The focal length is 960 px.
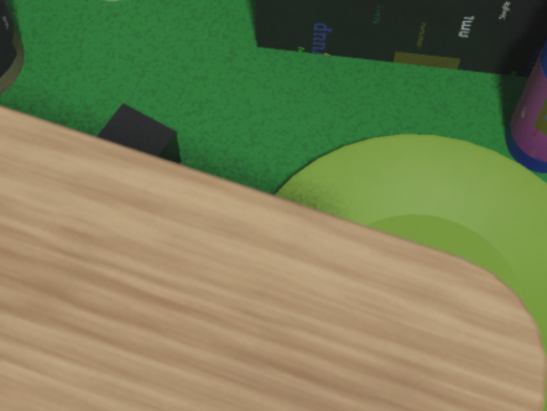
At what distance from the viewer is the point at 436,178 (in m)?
0.58

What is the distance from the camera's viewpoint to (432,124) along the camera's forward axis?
606mm

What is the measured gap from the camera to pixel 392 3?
57.0 cm

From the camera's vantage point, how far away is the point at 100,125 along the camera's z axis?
1.984 ft

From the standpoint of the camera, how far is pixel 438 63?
0.62 m

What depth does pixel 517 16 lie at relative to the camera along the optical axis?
0.57m
